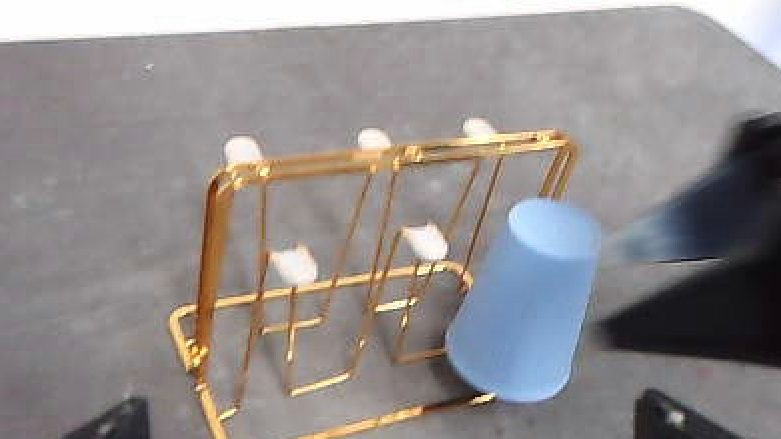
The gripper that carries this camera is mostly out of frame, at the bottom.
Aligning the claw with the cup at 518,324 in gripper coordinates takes 75 mm right and 164 mm down.
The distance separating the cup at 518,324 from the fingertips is 414 mm.
